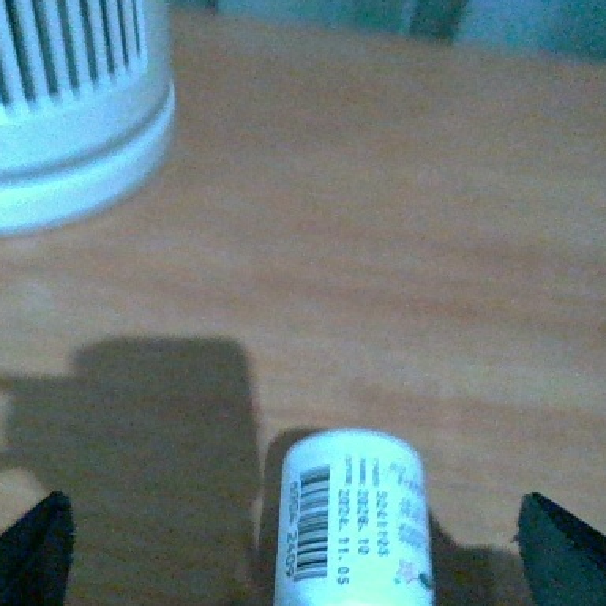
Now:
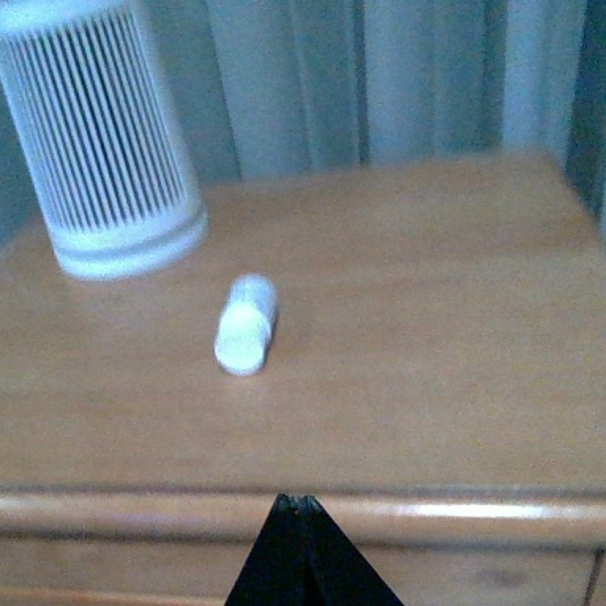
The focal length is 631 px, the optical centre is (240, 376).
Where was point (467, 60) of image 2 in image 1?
out of view
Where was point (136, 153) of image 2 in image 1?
out of view
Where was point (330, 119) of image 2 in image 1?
out of view
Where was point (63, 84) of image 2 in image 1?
out of view
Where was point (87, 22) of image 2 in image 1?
out of view
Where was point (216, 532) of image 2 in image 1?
out of view
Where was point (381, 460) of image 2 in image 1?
out of view
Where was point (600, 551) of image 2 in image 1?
out of view
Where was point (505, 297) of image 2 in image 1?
out of view
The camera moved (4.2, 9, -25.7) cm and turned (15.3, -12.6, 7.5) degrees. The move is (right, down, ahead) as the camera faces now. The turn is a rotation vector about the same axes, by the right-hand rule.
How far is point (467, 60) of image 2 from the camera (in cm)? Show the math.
Same point in image 1: out of view, so can't triangulate
Depth ~ 57.4 cm
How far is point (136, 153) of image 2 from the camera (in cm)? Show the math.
Same point in image 1: out of view, so can't triangulate
Depth ~ 43.7 cm
